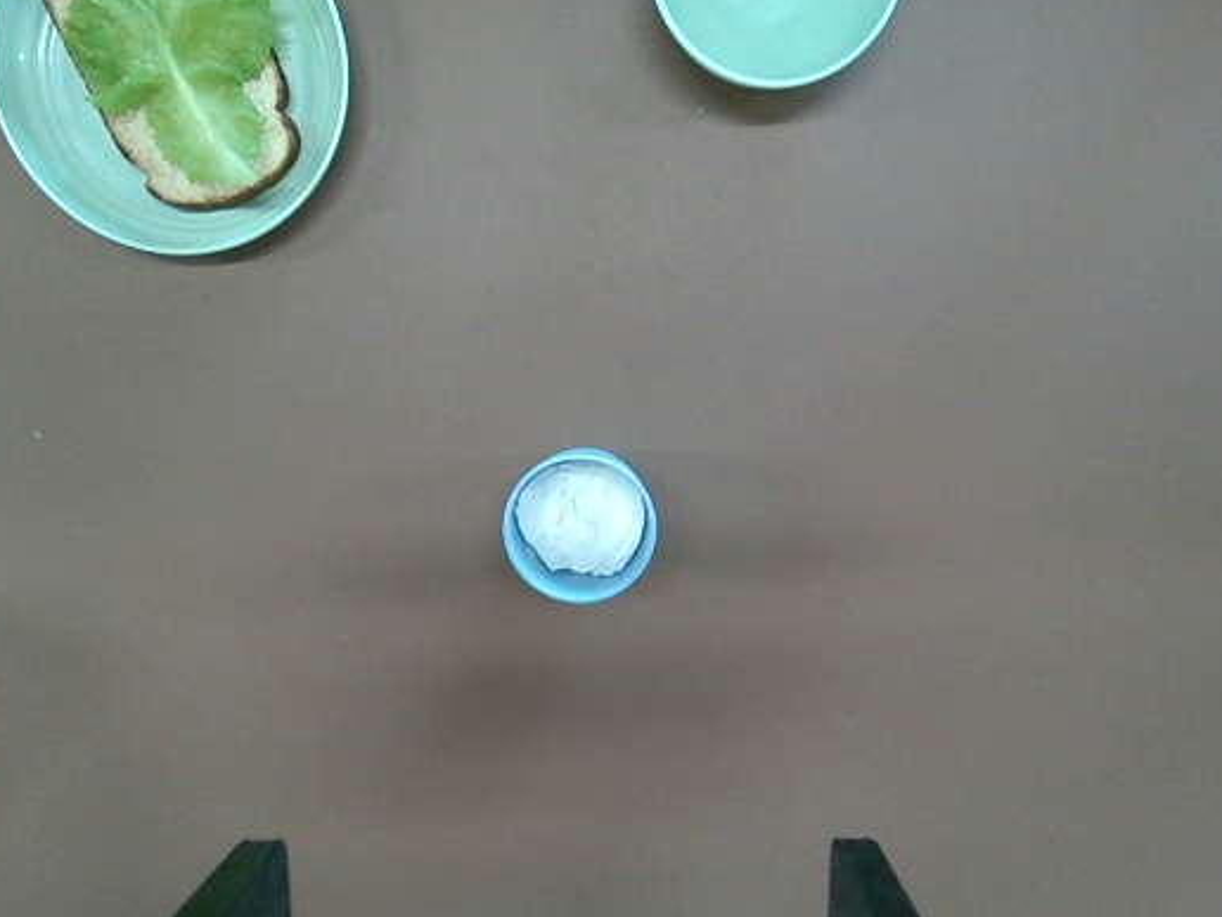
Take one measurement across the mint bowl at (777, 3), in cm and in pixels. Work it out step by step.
Physical size ≈ 12.3 cm
Opposite edges: (659, 11), (894, 11)
Size in the image = 894 - 659 = 235 px
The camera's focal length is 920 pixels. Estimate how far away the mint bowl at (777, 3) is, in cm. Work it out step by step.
Depth = focal length * physical size / size in the image = 920 * 12.3 / 235 = 48.2 cm
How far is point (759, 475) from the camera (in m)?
0.574
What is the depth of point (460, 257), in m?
0.547
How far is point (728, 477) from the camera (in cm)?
57.4
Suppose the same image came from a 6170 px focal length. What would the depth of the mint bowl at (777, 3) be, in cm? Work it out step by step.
Depth = focal length * physical size / size in the image = 6170 * 12.3 / 235 = 322.9 cm
